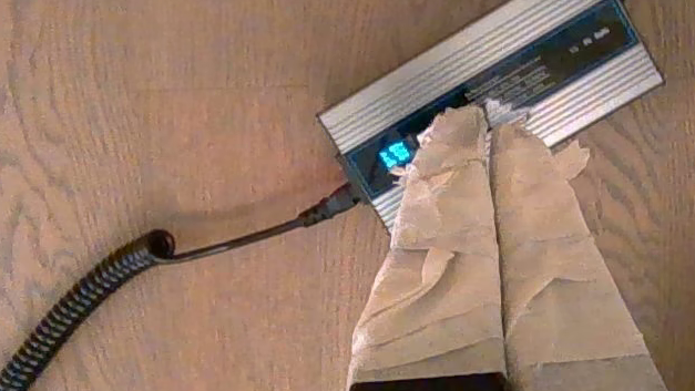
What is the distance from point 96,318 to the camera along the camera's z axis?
60.3 cm

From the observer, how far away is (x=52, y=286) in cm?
60.4

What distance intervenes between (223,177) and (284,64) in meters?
0.100

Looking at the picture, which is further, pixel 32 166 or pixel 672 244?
pixel 32 166

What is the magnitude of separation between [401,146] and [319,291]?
149mm

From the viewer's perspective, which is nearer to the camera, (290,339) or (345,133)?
(345,133)

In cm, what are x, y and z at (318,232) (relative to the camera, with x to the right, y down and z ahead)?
(-2.1, 2.8, 56.9)

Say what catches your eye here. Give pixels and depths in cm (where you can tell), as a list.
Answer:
- grey box (489, 62): 48.0 cm
- coiled cable (43, 346)

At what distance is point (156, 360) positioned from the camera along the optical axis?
60.3 cm

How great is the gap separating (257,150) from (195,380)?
0.196m

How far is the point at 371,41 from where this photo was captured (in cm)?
53.7

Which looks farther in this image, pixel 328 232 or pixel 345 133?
pixel 328 232

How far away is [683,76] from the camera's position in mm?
515

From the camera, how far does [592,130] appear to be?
0.529m

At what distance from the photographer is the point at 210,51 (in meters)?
0.553

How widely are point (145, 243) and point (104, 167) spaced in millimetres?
82

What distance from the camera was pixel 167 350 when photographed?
1.970ft

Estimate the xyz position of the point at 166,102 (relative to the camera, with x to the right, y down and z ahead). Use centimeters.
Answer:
(-13.7, -7.2, 56.4)
